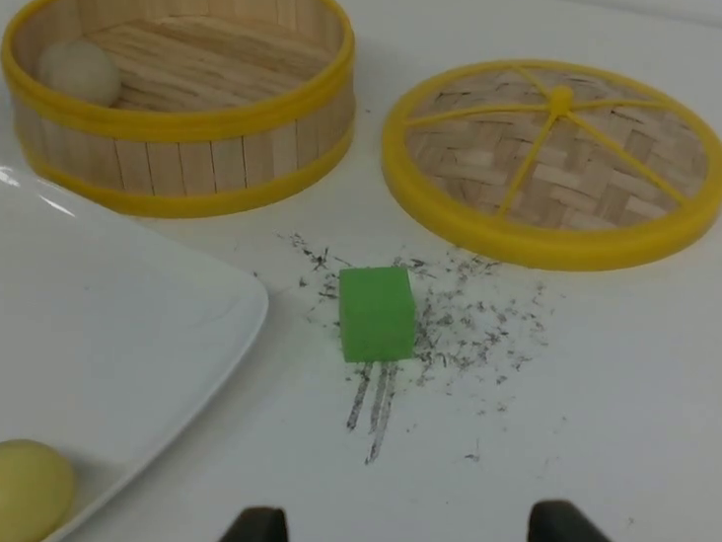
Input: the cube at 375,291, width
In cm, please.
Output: 3.7 centimetres wide.
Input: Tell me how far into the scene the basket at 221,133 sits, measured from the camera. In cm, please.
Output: I'd estimate 50.4 centimetres.
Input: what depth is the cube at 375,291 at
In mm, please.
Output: The cube at 375,291 sits about 442 millimetres away.
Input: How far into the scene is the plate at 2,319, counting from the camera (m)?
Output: It's roughly 0.461 metres from the lens.
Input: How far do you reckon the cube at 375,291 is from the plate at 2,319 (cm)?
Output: Around 19.3 centimetres.
